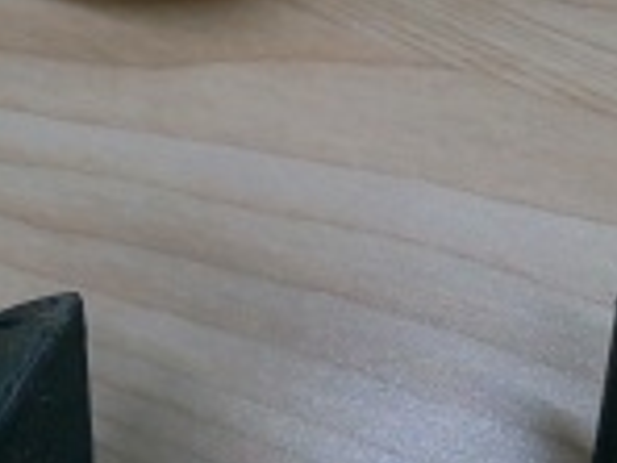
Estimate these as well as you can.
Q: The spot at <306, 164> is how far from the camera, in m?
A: 0.131 meters
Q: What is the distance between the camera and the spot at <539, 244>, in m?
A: 0.124 meters
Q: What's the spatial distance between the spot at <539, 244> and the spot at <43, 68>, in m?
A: 0.078 meters
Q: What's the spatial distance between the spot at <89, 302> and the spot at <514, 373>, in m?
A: 0.055 meters
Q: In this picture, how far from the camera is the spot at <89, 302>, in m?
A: 0.117 meters
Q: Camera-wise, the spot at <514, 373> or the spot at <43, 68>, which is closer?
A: the spot at <514, 373>
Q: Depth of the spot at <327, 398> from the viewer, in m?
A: 0.110 meters
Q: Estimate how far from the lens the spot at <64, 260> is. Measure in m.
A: 0.120 meters
